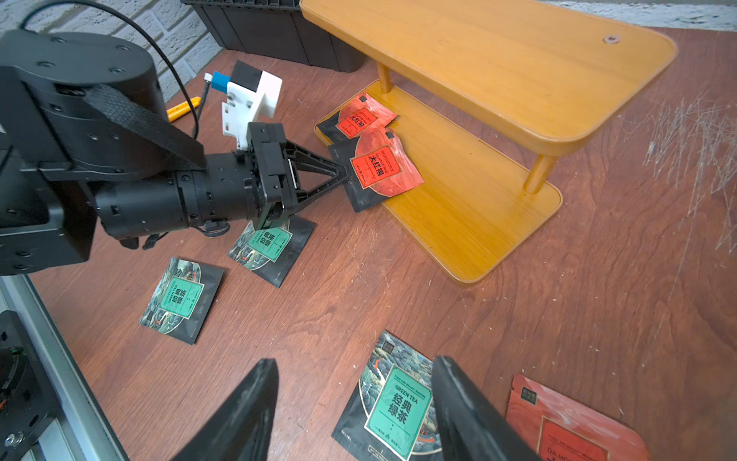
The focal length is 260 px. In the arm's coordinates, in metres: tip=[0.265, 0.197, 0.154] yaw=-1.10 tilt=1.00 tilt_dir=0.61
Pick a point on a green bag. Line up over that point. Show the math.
Green bag: at (393, 402)
Where the gripper would land: (392, 381)
Offset right in the image ≈ -0.001 m
Offset up in the image ≈ -0.014 m
Image right, in the arm's axes = (cos(yaw), sin(yaw)) = (cos(-1.10), sin(-1.10)) = (0.454, -0.891)
Image up, in the arm's axes = (-sin(yaw), cos(yaw)) = (0.891, 0.454)
Move = offset right * image right + offset up * image up = -0.001 * (0.454, -0.891) + (-0.014) * (0.891, 0.454) = (-0.013, -0.005) m
Target = tip + move = (0.265, 0.197) + (-0.013, -0.005) = (0.252, 0.192) m
Length of the move = sqrt((-0.013)^2 + (-0.005)^2) = 0.014 m
Lined up to begin with (within 0.02 m)? 0.014 < 0.02, so yes
